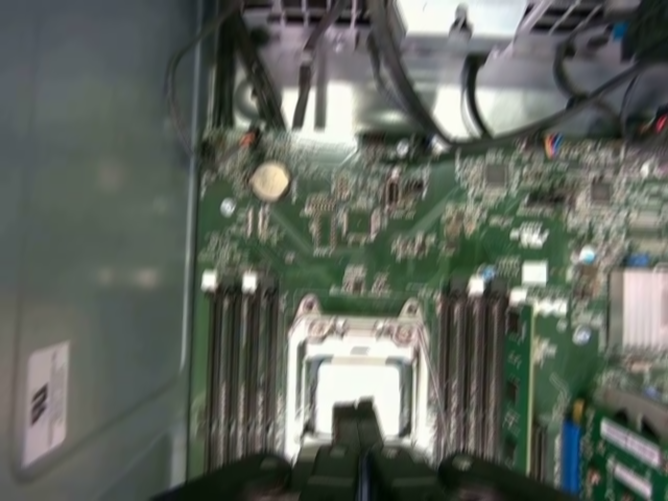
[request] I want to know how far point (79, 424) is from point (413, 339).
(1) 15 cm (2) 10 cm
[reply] (1)
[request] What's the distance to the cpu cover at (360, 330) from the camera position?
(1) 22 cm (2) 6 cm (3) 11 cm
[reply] (1)
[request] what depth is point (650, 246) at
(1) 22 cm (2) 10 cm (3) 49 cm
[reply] (1)
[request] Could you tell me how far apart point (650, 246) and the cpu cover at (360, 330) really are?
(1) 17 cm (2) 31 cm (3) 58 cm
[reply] (1)
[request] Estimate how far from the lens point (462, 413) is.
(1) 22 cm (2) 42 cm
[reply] (1)
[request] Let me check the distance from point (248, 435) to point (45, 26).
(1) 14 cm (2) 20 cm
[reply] (2)
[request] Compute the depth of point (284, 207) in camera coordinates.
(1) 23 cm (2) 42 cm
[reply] (1)
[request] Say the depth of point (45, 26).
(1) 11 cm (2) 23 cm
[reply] (1)
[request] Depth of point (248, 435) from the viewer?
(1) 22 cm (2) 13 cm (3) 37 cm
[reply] (1)
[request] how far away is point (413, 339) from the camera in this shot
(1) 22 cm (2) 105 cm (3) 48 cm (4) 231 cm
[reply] (1)
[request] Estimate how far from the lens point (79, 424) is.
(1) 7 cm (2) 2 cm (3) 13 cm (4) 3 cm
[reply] (3)
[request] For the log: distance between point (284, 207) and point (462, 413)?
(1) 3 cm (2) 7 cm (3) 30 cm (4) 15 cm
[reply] (4)
